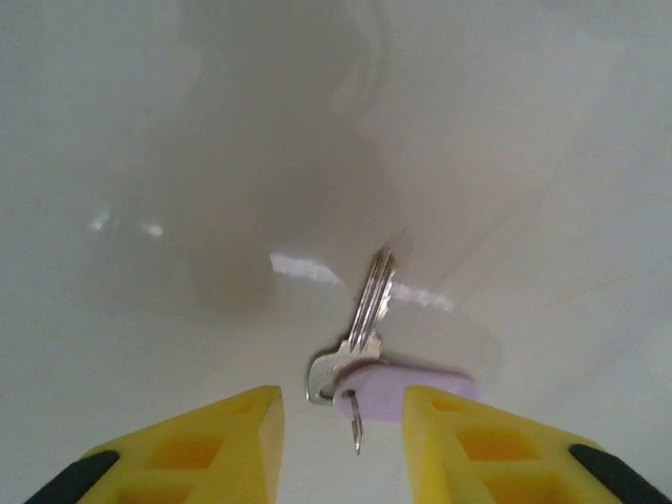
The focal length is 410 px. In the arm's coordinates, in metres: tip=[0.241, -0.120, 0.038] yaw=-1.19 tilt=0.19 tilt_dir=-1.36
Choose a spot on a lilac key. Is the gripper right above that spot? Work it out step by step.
Lilac key: at (379, 385)
Where the gripper would land: (326, 338)
Error right in the picture ≈ 0.016 m
Error up in the picture ≈ -0.019 m
Picture right, in the arm's axes = (cos(yaw), sin(yaw)) = (cos(-1.19), sin(-1.19)) = (0.372, -0.928)
Picture up, in the arm's axes = (-sin(yaw), cos(yaw)) = (0.928, 0.372)
Move = error right × picture right + error up × picture up = 0.016 × (0.372, -0.928) + (-0.019) × (0.928, 0.372) = (-0.012, -0.022) m
Target = tip + move = (0.241, -0.120) + (-0.012, -0.022) = (0.229, -0.142) m
Length of the move = √((-0.012)² + (-0.022)²) = 0.025 m
Lined up (within 0.02 m)? 0.025 ≥ 0.02, so no
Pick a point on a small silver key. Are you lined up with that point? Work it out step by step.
Small silver key: at (360, 347)
Where the gripper would land: (326, 338)
Error right in the picture ≈ 0.010 m
Error up in the picture ≈ -0.005 m
Picture right, in the arm's axes = (cos(yaw), sin(yaw)) = (cos(-1.19), sin(-1.19)) = (0.372, -0.928)
Picture up, in the arm's axes = (-sin(yaw), cos(yaw)) = (0.928, 0.372)
Move = error right × picture right + error up × picture up = 0.010 × (0.372, -0.928) + (-0.005) × (0.928, 0.372) = (-0.001, -0.011) m
Target = tip + move = (0.241, -0.120) + (-0.001, -0.011) = (0.240, -0.131) m
Length of the move = √((-0.001)² + (-0.011)²) = 0.011 m
Lined up (within 0.02 m)? 0.011 < 0.02, so yes
